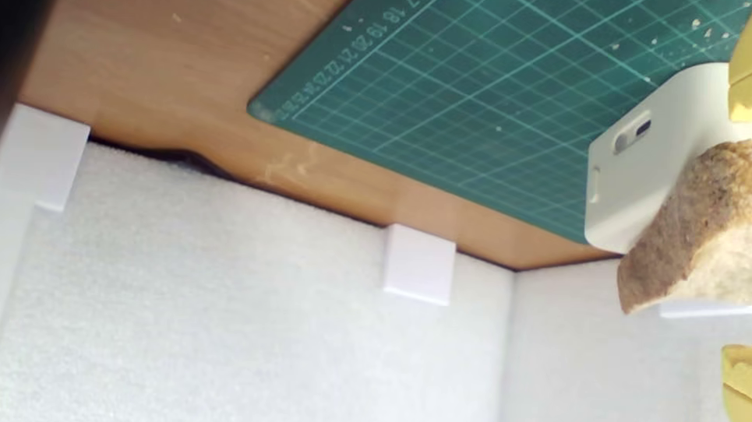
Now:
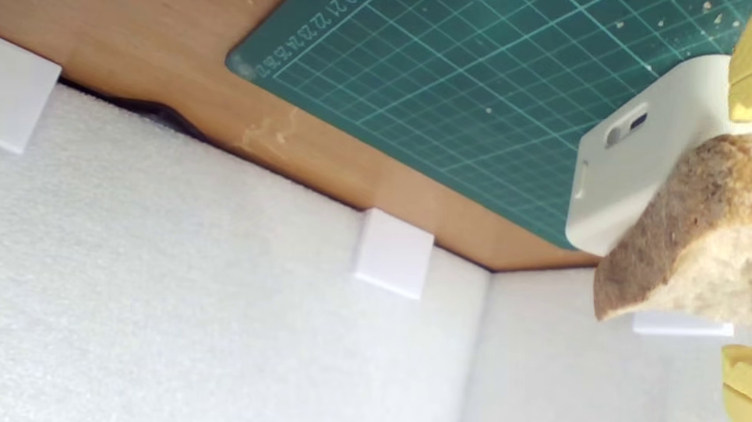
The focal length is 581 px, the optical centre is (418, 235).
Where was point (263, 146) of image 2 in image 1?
[285, 178]
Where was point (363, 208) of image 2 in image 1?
[385, 225]
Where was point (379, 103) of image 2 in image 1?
[394, 131]
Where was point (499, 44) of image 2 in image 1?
[503, 72]
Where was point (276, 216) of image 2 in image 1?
[304, 241]
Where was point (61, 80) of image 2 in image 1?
[91, 139]
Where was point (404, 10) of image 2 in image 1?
[411, 52]
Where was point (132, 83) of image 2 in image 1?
[159, 134]
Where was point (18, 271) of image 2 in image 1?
[73, 322]
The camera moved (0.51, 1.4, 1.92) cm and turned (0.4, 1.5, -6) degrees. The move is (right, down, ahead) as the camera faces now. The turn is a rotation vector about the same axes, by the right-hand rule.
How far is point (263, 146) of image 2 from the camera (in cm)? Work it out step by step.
Match in image 1: (285, 178)
Lens distortion: small
Without the rotation = (285, 178) rotated by (-0.4, -1.5, 6) degrees = (276, 167)
Parallax in y = 167 - 146 = 21 px
Pixels from centre = 167 - 235 = -68 px
Depth = (focal length * move down - pixels from centre * move ahead) / parallax = (581 * 1.4 - (-68) * 1.92) / 21 = (813.4 - (-130.56)) / 21 = 943.96 / 21 = 45.0 cm
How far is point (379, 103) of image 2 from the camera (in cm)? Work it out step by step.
Match in image 1: (394, 131)
Lens distortion: small
Without the rotation = (394, 131) rotated by (-0.4, -1.5, 6) degrees = (390, 132)
Parallax in y = 132 - 103 = 29 px
Pixels from centre = 132 - 235 = -103 px
Depth = (focal length * move down - pixels from centre * move ahead) / parallax = (581 * 1.4 - (-103) * 1.92) / 29 = (813.4 - (-197.76)) / 29 = 1011.16 / 29 = 34.9 cm
